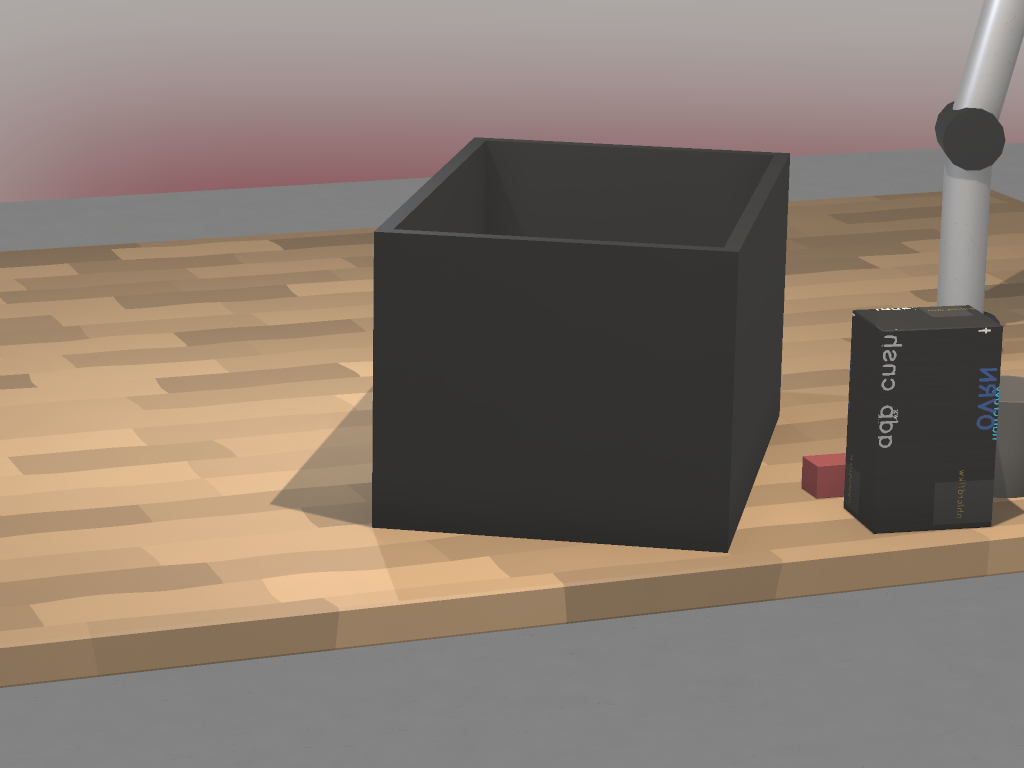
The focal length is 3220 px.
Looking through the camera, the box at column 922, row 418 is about 2.3 metres away.
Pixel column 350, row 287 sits 3.1 metres from the camera.
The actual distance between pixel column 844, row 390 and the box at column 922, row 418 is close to 0.4 metres.
